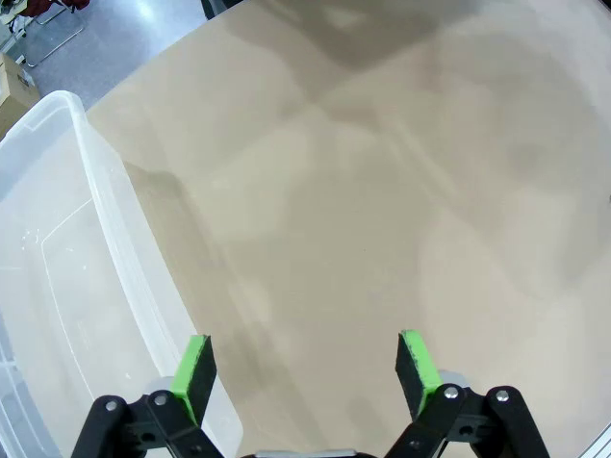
> Distance of the point at (437,156) from the lens, in inches? Just the number.
10.6
> What depth does the camera see the point at (45,438) at, in inches? Just the number.
9.8
> Tell me how far into the scene the point at (248,390) sits, measured from the camera. (in inches) Just the number.
9.9
